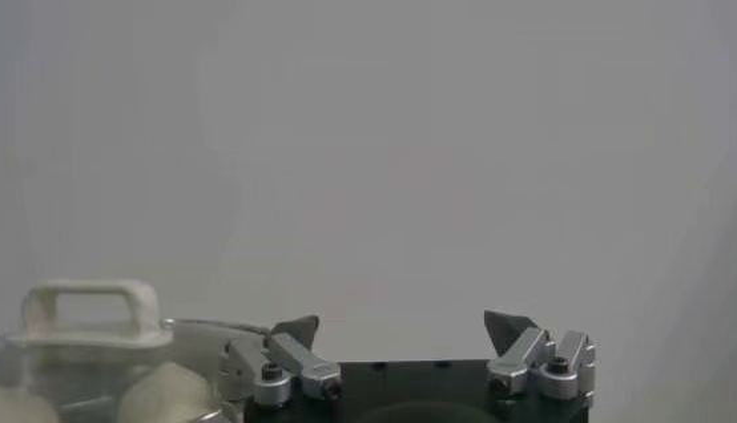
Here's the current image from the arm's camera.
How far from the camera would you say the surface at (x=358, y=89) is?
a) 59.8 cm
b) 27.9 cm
a

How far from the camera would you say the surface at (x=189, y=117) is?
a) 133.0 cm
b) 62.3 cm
b

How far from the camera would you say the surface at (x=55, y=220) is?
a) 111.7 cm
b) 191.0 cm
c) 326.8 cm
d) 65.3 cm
d

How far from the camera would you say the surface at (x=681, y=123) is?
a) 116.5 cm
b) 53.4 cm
b

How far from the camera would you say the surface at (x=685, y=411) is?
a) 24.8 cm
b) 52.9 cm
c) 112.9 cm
b

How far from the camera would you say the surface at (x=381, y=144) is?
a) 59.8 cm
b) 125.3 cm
a

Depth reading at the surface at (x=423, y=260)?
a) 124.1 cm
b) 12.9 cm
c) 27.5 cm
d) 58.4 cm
d

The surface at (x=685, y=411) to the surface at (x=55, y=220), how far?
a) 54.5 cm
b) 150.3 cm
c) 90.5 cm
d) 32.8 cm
c

